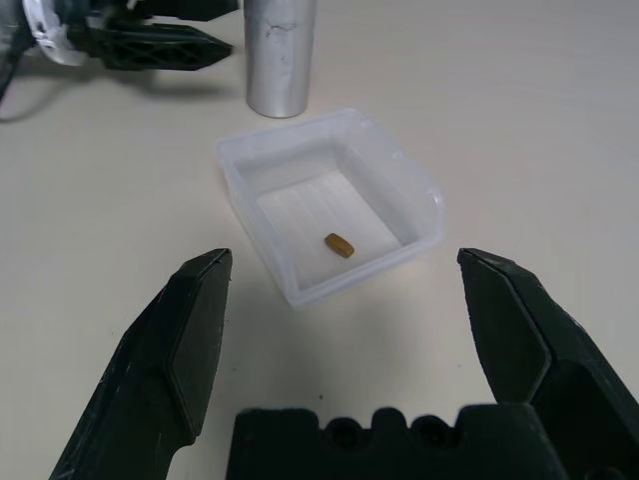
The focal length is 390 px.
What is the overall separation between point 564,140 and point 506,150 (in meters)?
0.064

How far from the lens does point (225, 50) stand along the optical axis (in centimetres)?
28.8

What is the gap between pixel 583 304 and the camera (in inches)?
8.95

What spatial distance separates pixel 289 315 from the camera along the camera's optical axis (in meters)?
0.205

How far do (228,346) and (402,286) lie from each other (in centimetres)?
10.1

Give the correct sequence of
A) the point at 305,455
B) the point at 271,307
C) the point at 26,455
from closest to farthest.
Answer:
the point at 305,455, the point at 26,455, the point at 271,307

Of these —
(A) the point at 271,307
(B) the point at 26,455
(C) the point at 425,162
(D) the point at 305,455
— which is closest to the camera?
(D) the point at 305,455

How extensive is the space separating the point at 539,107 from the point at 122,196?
1.235ft

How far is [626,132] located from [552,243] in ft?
0.639

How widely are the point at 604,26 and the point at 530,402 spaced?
67.1 centimetres

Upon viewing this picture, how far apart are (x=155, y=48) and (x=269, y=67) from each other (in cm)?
8.2

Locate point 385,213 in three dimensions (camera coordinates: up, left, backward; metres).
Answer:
(0.016, -0.048, -0.256)

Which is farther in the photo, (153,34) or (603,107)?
(603,107)

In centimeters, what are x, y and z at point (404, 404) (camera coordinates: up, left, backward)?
(-7.6, -4.2, -18.0)

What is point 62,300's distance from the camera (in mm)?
197

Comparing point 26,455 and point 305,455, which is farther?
point 26,455

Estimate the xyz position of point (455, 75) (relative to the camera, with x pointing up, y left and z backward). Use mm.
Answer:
(169, -148, -405)

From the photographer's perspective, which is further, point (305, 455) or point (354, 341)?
point (354, 341)

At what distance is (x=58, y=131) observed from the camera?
28.7 cm

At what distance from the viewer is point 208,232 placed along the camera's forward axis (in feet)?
0.776

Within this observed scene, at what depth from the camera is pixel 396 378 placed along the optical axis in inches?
7.40

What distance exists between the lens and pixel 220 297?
109 millimetres

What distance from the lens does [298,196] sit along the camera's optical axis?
257 millimetres
